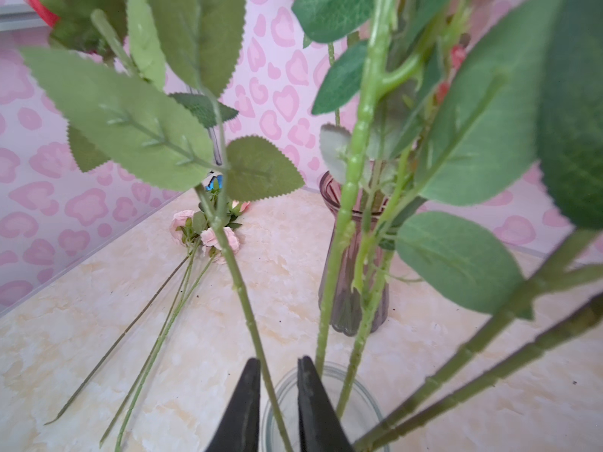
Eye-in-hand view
How much greater is the camera distance to the surface at (x=186, y=214) than to the surface at (x=334, y=166)?
A) 15.2 in B) 31.6 in C) 7.4 in
Answer:
A)
Which is closest to the camera between the surface at (x=540, y=233) and the surface at (x=2, y=370)?
A) the surface at (x=2, y=370) B) the surface at (x=540, y=233)
Answer:
A)
Estimate the camera's range to the surface at (x=282, y=33).
A) 10.9 in B) 3.1 in C) 20.5 in D) 5.8 in
Answer:
C)
How far into the scene is the surface at (x=536, y=138), counting from the camera?
A) 2.5 in B) 1.4 in C) 0.8 in D) 4.5 in
Answer:
A)
